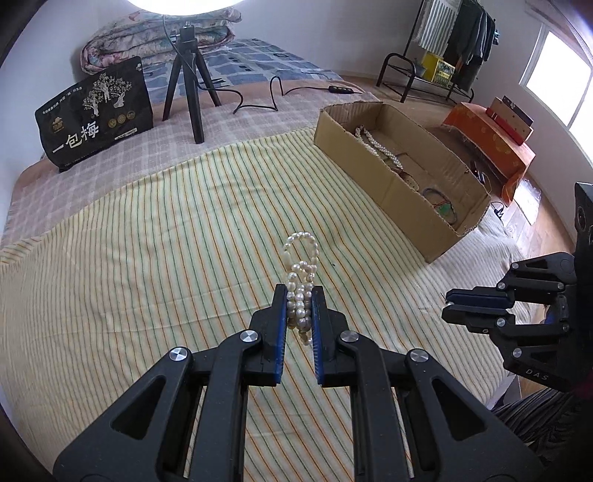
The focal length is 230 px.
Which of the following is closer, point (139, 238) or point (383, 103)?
point (139, 238)

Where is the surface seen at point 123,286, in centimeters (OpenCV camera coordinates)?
(-17.5, 5.3, 17.6)

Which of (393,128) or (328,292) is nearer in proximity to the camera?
(328,292)

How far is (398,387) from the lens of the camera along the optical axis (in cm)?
6.1

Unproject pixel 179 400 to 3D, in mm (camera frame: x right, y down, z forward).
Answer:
(-35, 49, 47)

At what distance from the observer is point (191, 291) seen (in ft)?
0.622

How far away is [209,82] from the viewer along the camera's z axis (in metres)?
0.330

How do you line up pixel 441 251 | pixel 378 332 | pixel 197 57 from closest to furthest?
pixel 378 332 < pixel 441 251 < pixel 197 57

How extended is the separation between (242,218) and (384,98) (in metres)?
1.744

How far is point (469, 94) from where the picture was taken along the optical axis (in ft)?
5.954

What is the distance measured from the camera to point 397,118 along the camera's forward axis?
35.3 centimetres

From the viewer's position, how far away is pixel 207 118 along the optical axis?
14.04 inches

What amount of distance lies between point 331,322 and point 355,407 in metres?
0.039

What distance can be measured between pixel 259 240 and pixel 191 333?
0.373ft

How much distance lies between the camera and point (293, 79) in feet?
1.697

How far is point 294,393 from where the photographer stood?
0.157 m

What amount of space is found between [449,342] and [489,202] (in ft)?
0.677

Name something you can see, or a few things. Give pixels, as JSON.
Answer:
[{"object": "bunched pearl strand", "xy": [301, 274]}]
